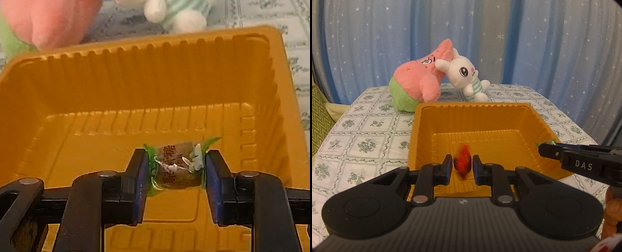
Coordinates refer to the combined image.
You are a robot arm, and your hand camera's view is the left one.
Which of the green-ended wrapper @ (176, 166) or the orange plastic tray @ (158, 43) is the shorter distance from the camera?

green-ended wrapper

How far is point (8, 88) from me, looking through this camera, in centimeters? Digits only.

33

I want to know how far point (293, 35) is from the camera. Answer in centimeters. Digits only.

39

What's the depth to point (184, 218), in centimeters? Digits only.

24

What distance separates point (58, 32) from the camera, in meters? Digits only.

0.36

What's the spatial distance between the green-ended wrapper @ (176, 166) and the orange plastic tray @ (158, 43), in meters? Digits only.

0.19

